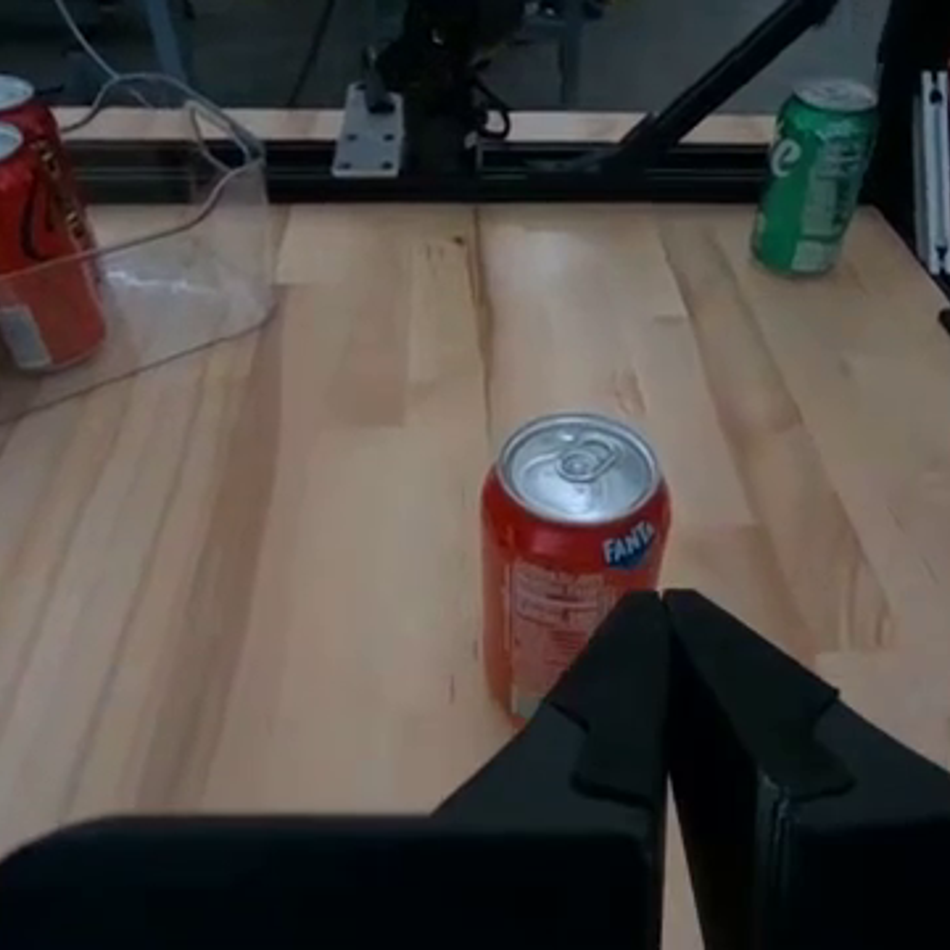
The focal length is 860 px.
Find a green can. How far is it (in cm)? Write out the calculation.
Pixel: (827, 117)
Opposite edges: (793, 273), (837, 80)
Size in pixels = √((837 − 793)² + (273 − 80)²) = 198 px
Physical size ≈ 12.8 cm
Depth = focal length × physical size / size in pixels = 860 × 12.8 / 198 = 55.6 cm
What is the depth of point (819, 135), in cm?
55.7
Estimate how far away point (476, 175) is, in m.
0.672
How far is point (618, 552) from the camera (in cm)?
26.2
